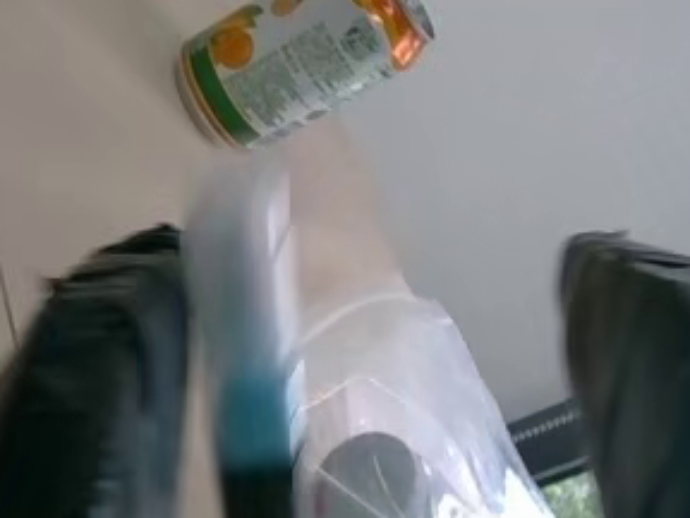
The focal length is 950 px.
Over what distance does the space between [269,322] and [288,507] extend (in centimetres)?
1.7

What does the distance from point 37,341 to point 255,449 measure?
0.023m

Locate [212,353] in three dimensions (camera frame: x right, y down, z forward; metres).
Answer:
(-0.012, 0.009, 0.087)

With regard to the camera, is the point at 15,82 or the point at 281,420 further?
the point at 15,82

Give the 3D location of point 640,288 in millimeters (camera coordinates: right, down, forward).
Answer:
(25, 2, 82)

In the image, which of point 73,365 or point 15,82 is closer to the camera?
point 73,365

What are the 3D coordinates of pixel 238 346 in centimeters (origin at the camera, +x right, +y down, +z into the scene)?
(-1.0, 0.8, 8.7)

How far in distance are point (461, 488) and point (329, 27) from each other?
19.2 centimetres

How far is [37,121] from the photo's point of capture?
0.299 m

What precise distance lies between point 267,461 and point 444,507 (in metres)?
0.278

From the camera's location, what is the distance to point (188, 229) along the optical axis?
3.84 inches

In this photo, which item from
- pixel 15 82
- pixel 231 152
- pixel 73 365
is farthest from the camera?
pixel 231 152

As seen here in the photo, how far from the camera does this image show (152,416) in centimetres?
7.9

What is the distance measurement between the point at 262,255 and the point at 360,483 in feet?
0.798

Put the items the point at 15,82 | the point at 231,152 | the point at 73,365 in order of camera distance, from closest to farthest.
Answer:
the point at 73,365, the point at 15,82, the point at 231,152

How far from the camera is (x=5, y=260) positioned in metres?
0.258

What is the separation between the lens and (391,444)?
342mm

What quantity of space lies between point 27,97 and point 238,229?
23.0cm

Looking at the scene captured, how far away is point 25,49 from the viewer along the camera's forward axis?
1.017 feet

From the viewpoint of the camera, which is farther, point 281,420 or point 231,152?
point 231,152

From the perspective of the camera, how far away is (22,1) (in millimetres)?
322

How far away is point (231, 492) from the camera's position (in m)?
0.087

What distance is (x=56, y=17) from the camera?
34.0 centimetres
